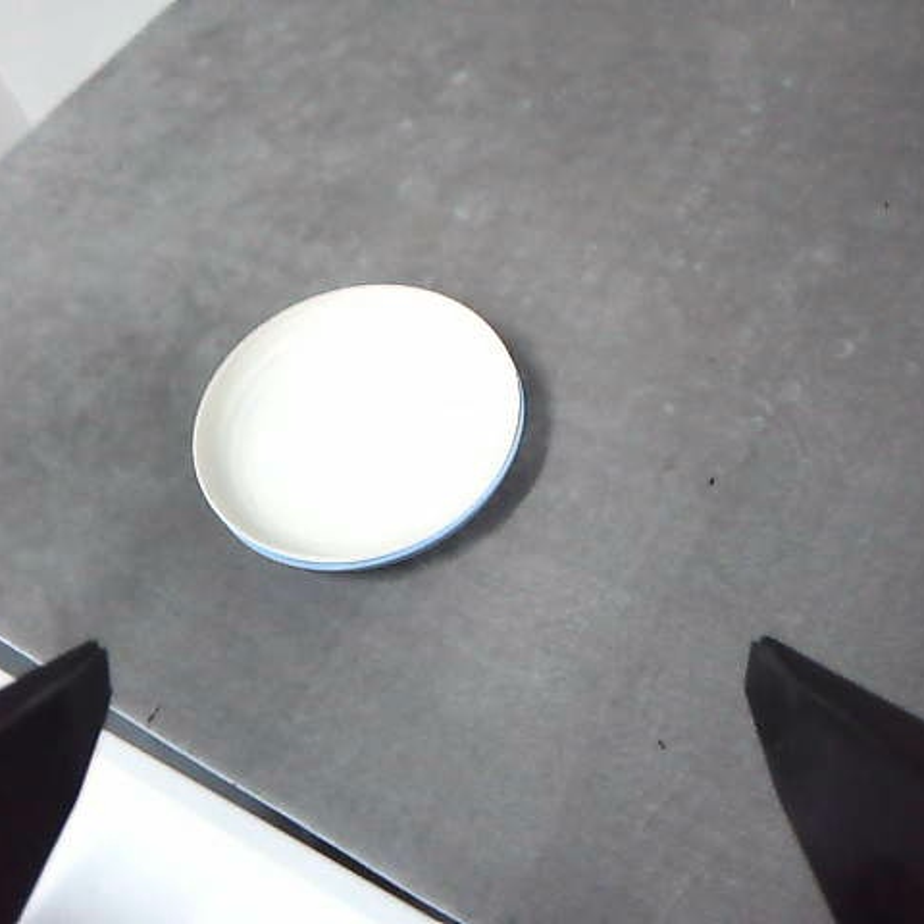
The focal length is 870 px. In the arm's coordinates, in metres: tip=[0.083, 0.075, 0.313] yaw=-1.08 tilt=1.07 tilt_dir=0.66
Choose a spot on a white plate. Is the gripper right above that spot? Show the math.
White plate: pixel (357, 422)
Going straight down, the gripper lands: below the picture
Error right in the picture ≈ -0.130 m
Error up in the picture ≈ 0.308 m
Picture right, in the arm's axes = (cos(yaw), sin(yaw)) = (cos(-1.08), sin(-1.08)) = (0.471, -0.882)
Picture up, in the arm's axes = (-sin(yaw), cos(yaw)) = (0.882, 0.471)
Move = error right × picture right + error up × picture up = -0.130 × (0.471, -0.882) + 0.308 × (0.882, 0.471) = (0.210, 0.260) m
Goal = tip + move = (0.083, 0.075) + (0.210, 0.260) = (0.293, 0.335) m
Distance to move = √(0.210² + 0.260²) = 0.334 m
Lined up (within 0.02 m)? 0.334 ≥ 0.02, so no
